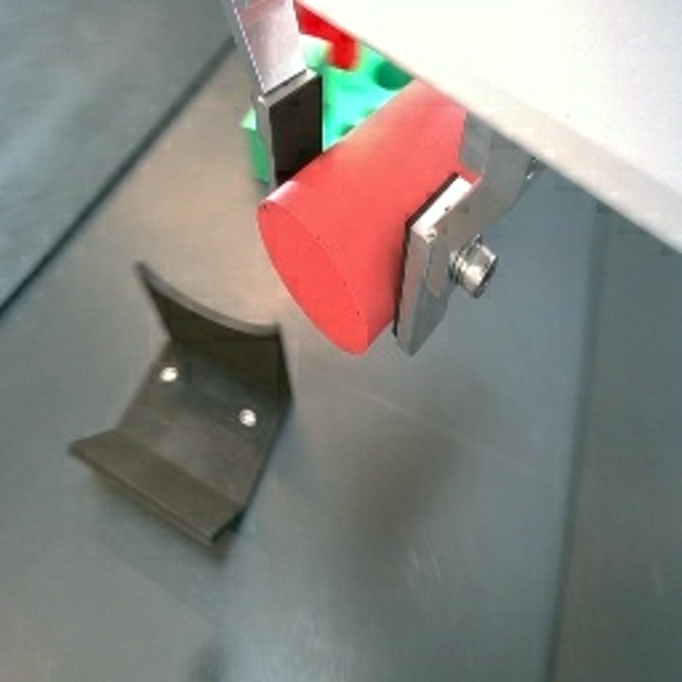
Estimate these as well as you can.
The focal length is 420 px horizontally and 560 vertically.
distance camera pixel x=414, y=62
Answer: About 71 millimeters
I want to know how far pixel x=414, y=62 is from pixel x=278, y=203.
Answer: About 61 millimeters
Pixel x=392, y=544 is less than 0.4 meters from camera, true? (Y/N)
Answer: Y
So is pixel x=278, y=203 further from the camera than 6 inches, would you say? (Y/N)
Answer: N
